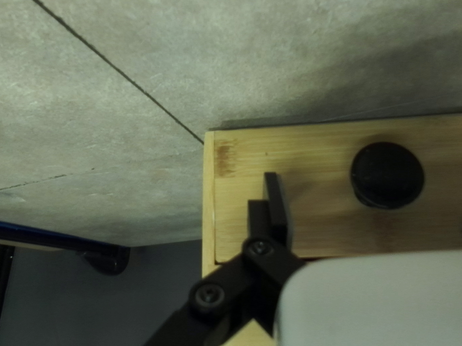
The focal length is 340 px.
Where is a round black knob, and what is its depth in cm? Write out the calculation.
Position in the image: (388, 175)
Endpoints: (350, 175), (424, 175)
Span in pixels = 424 - 350 = 74 px
Physical span: about 3.3 cm
Depth = focal length * physical span / span in pixels = 340 * 3.3 / 74 = 15.2 cm
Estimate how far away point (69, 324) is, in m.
0.632
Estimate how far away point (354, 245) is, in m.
0.166
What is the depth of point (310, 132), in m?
0.190
